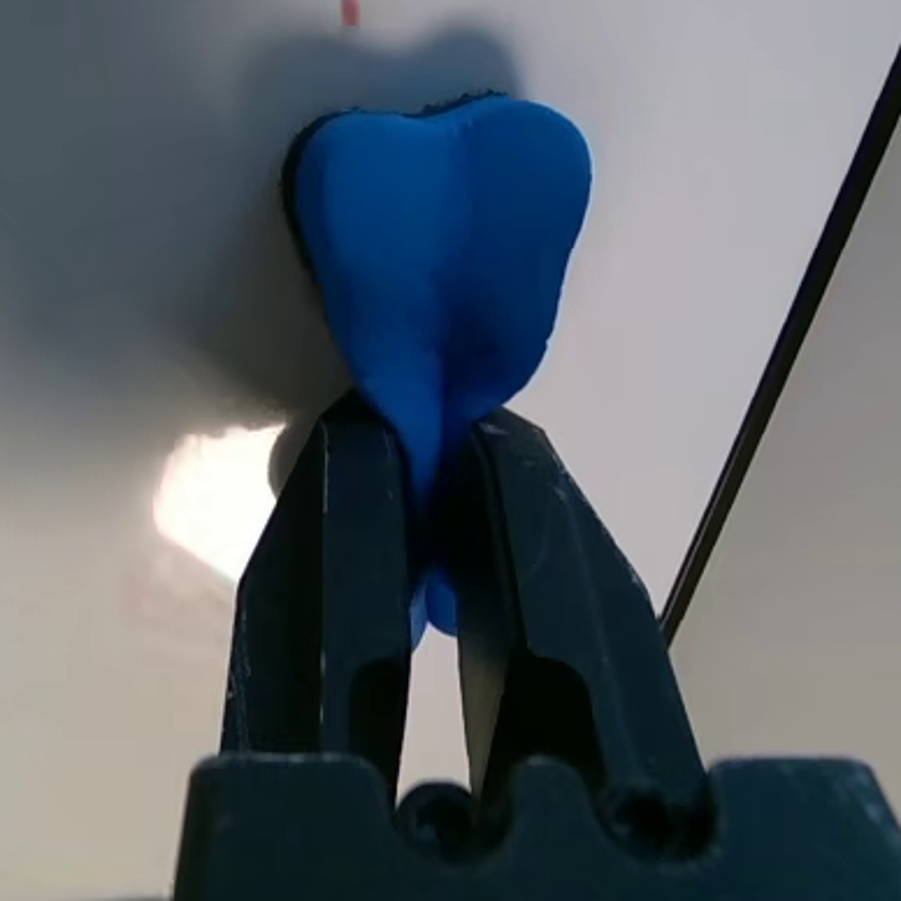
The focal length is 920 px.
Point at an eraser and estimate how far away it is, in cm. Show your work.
Location: (440, 254)
Edge pixels: (331, 332), (576, 237)
Span in pixels = sqrt((576 - 331)**2 + (332 - 237)**2) = 263 px
Actual span ~ 3.2 cm
Depth = focal length * actual span / span in pixels = 920 * 3.2 / 263 = 11.2 cm
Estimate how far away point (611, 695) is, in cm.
7.8
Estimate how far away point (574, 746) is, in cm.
7.8
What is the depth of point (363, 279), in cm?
10.8
